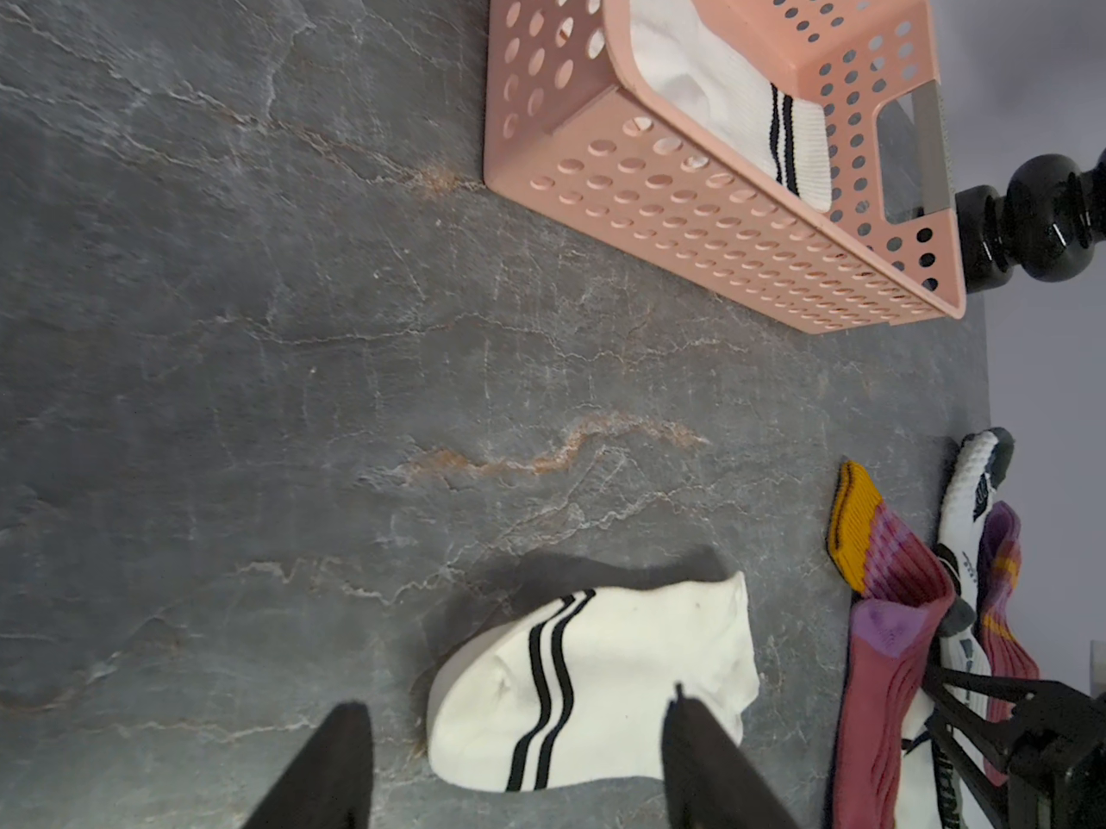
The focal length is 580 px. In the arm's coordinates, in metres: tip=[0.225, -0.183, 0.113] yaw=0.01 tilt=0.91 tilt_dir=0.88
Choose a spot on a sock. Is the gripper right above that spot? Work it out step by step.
Sock: at (553, 695)
Going straight down, the gripper lands at: (506, 735)
Offset right in the picture ≈ 0.095 m
Offset up in the picture ≈ -0.028 m (measured in the arm's xy plane; from this camera angle, the point appears above the landing spot)
Picture right, in the arm's axes = (cos(yaw), sin(yaw)) = (cos(0.01), sin(0.01)) = (1.000, 0.010)
Picture up, in the arm's axes = (-sin(yaw), cos(yaw)) = (-0.010, 1.000)
Move = offset right * picture right + offset up * picture up = 0.095 * (1.000, 0.010) + (-0.028) * (-0.010, 1.000) = (0.095, -0.027) m
New position = tip + move = (0.225, -0.183) + (0.095, -0.027) = (0.320, -0.210) m
Distance to move = sqrt(0.095^2 + (-0.027)^2) = 0.099 m
Lined up (within 0.02 m)? 0.099 >= 0.02, so no
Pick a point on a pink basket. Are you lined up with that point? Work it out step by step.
Pink basket: at (599, 157)
Going straight down, the gripper lands at: (506, 735)
Offset right in the picture ≈ 0.077 m
Offset up in the picture ≈ 0.148 m
Picture right, in the arm's axes = (cos(yaw), sin(yaw)) = (cos(0.01), sin(0.01)) = (1.000, 0.010)
Picture up, in the arm's axes = (-sin(yaw), cos(yaw)) = (-0.010, 1.000)
Move = offset right * picture right + offset up * picture up = 0.077 * (1.000, 0.010) + 0.148 * (-0.010, 1.000) = (0.076, 0.149) m
New position = tip + move = (0.225, -0.183) + (0.076, 0.149) = (0.301, -0.034) m
Distance to move = sqrt(0.076^2 + 0.149^2) = 0.167 m
Lined up (within 0.02 m)? 0.167 >= 0.02, so no
